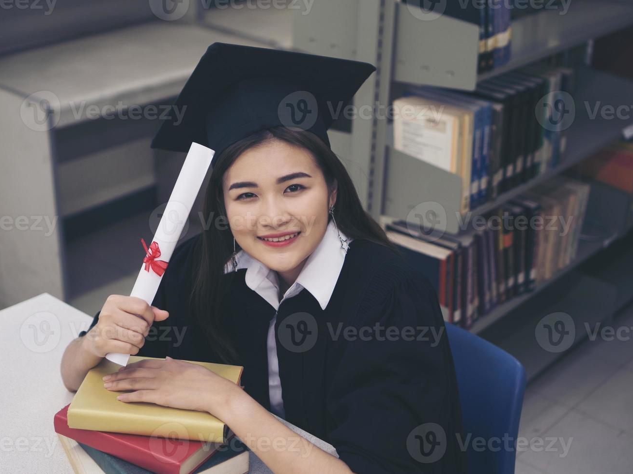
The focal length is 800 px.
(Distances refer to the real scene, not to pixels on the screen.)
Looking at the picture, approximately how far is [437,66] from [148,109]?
159cm

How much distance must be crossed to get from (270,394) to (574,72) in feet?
6.34

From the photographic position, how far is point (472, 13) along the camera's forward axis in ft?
7.01

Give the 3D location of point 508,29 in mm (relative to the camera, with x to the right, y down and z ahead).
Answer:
(553, -600, 2285)

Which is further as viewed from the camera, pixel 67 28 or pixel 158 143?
pixel 67 28

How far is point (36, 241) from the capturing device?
2.95m

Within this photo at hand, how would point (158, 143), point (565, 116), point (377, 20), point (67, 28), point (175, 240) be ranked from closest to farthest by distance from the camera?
point (175, 240)
point (158, 143)
point (377, 20)
point (565, 116)
point (67, 28)

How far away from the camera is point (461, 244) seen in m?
2.52

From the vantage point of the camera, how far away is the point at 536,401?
2863mm

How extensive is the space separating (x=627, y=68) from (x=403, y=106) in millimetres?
1501

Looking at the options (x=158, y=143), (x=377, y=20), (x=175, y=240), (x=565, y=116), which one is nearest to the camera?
(x=175, y=240)

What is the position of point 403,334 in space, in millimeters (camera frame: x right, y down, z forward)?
(146, 164, 1338)

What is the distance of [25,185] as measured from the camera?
9.43 feet

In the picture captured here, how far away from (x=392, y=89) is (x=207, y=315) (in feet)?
3.77

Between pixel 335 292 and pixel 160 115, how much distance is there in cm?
213

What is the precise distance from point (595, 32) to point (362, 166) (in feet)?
3.45

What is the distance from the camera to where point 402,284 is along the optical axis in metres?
1.41

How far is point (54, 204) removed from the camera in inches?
110

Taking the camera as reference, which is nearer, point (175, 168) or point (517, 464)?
point (517, 464)

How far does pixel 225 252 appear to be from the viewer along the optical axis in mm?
1555

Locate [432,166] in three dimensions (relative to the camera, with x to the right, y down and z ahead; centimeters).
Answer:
(34, -20, 230)

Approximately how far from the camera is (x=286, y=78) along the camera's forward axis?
56.1 inches

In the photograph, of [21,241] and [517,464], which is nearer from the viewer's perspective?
[517,464]
